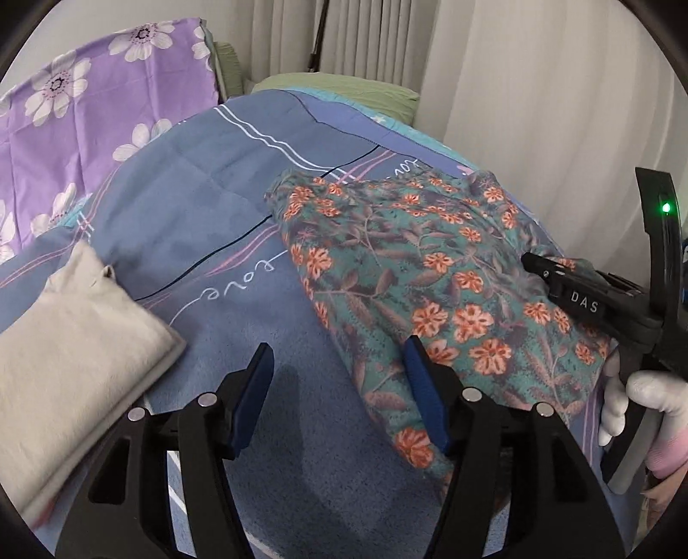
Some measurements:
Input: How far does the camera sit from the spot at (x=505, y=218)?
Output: about 0.221 meters
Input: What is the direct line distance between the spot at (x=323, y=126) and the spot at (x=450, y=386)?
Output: about 0.430 meters
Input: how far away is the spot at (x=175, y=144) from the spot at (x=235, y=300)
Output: about 0.346 meters
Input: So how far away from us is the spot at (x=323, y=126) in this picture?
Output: about 0.389 meters
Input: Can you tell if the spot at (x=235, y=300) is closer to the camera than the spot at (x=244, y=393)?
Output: no
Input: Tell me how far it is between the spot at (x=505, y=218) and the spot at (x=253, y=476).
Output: about 0.281 meters
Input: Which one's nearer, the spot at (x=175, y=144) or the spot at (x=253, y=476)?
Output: the spot at (x=253, y=476)
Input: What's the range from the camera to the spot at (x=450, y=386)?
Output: about 0.080 meters
